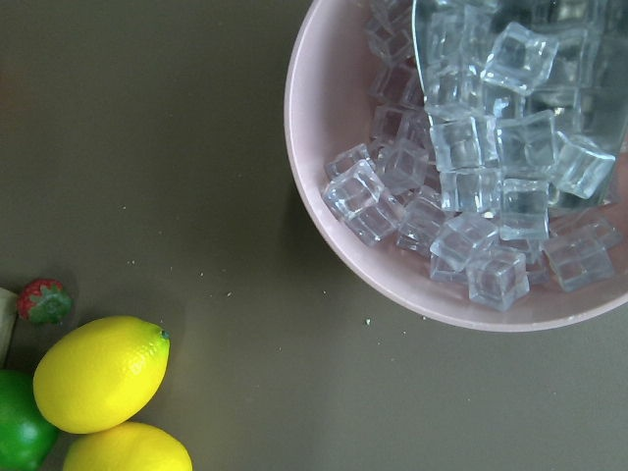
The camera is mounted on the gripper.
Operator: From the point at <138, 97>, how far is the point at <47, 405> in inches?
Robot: 8.4 inches
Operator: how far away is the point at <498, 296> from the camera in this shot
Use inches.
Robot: 8.7 inches
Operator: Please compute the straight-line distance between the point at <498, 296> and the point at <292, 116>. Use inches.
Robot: 5.2 inches
